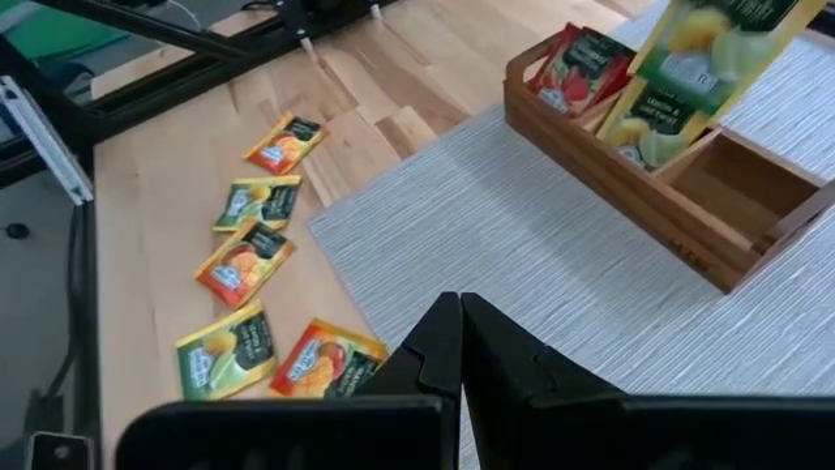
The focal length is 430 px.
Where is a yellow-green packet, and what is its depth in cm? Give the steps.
Position in the image: (225, 354)
Endpoints: (181, 380), (269, 334)
Size in the image = sqrt((269 - 181)**2 + (380 - 334)**2) = 99 px
Real size ~ 7.6 cm
Depth = focal length * real size / size in the image = 430 * 7.6 / 99 = 33.0 cm
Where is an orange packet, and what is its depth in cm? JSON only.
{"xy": [296, 132], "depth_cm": 47.4}
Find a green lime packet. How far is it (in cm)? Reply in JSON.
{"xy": [718, 39], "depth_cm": 25.0}
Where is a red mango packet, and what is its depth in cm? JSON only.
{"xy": [581, 76], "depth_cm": 35.3}
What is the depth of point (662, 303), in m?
0.29
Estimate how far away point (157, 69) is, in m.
0.59
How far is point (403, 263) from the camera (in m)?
0.35
